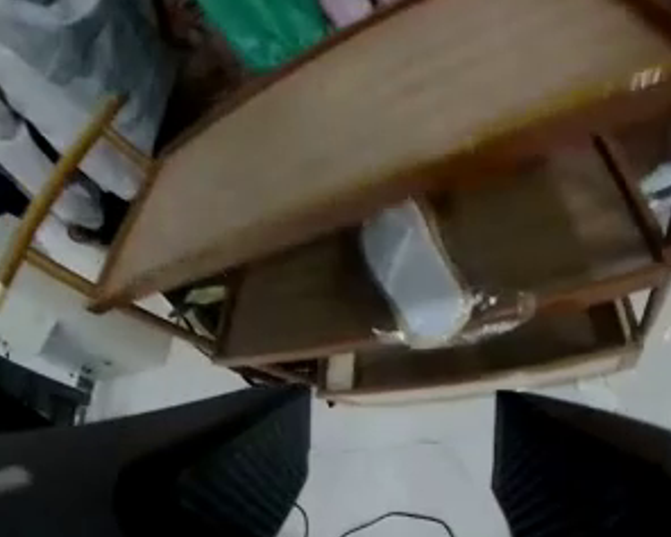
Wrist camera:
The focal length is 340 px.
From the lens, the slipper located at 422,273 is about 362 mm away.
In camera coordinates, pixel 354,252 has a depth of 512 mm.
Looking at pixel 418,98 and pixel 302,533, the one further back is pixel 302,533.
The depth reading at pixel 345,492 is 761 mm.
